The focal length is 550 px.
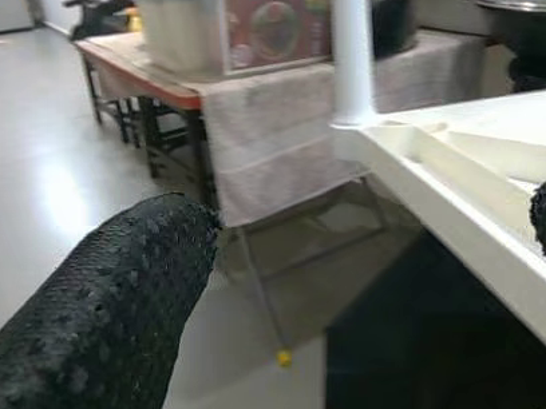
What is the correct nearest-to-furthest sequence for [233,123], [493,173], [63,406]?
[63,406] → [493,173] → [233,123]

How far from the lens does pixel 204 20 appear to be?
0.814 meters

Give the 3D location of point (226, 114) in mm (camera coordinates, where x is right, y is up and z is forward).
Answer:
(-66, 133, 807)

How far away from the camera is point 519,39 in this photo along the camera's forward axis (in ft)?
2.622

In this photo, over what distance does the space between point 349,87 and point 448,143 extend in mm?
124

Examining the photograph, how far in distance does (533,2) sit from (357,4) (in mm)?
470

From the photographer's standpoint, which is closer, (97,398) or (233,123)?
(97,398)

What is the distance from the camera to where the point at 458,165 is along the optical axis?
0.408m

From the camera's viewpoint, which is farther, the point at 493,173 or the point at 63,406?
the point at 493,173

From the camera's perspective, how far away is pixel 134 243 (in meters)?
0.079

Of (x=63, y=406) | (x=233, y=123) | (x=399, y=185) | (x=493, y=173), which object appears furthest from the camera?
(x=233, y=123)

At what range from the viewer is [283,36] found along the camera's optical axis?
33.51 inches

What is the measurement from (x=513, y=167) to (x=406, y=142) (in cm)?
11.2

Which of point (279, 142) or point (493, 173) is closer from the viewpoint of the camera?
point (493, 173)

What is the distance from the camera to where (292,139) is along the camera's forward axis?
878mm

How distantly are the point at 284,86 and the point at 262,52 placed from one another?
63 mm

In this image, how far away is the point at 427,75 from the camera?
97.8 cm

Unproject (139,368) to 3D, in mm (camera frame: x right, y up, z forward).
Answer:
(-17, -21, 75)

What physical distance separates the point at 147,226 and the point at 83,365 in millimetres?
24

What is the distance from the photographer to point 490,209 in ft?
1.180

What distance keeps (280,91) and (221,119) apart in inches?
4.12

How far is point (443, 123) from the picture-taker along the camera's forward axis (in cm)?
49.8

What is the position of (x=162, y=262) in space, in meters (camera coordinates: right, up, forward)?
(-0.016, -0.008, 0.083)
